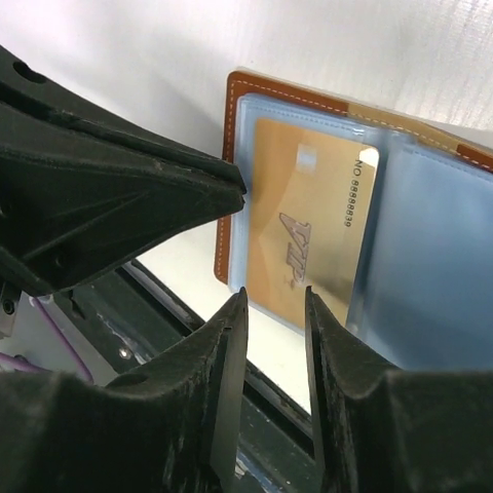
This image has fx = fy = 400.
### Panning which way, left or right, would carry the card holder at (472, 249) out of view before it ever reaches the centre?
left

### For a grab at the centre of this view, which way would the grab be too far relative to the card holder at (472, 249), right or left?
left

